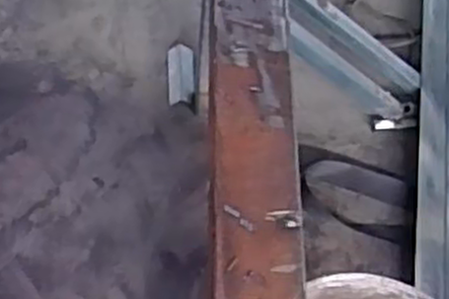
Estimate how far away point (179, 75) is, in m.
1.50
